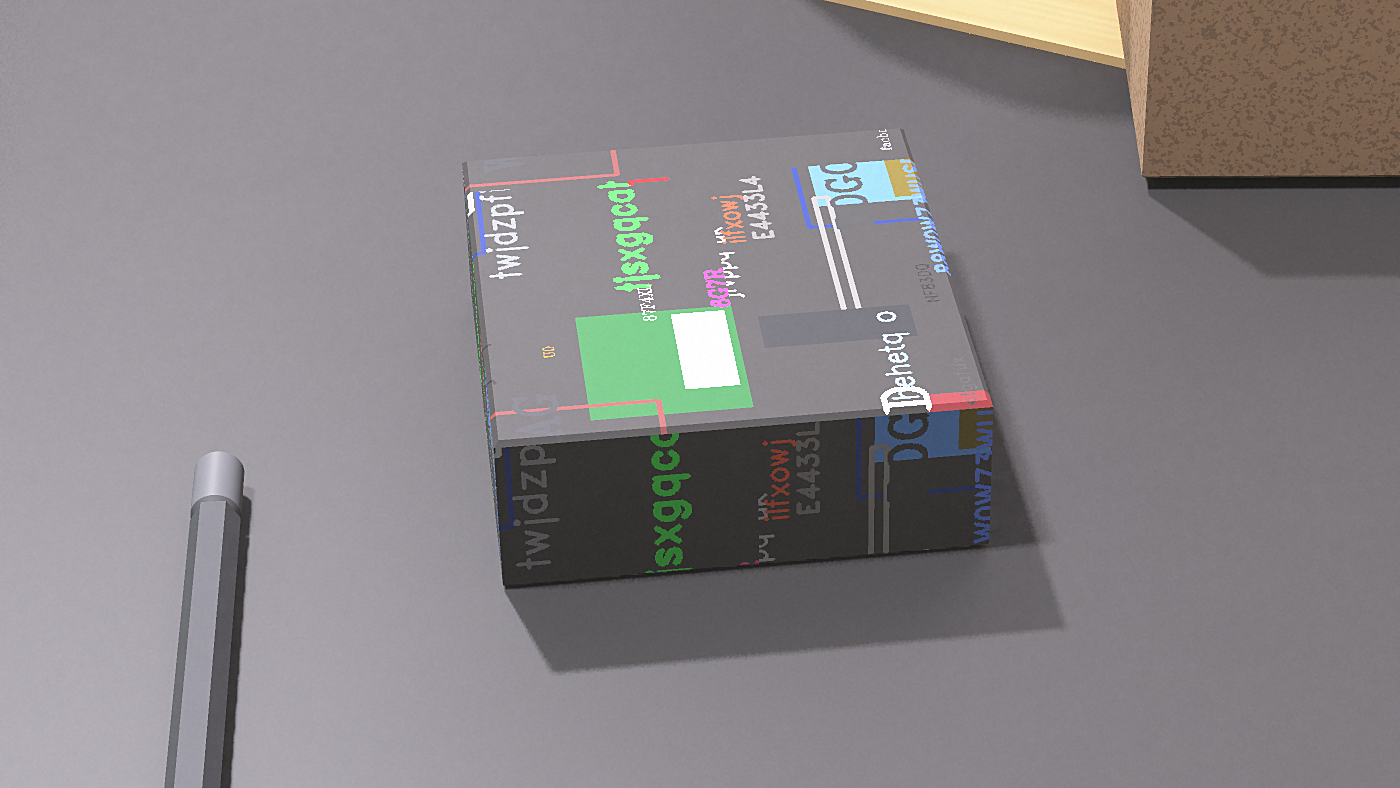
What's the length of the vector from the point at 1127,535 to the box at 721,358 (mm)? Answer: 68
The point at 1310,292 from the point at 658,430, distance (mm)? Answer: 135
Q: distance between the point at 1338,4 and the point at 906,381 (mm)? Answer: 126
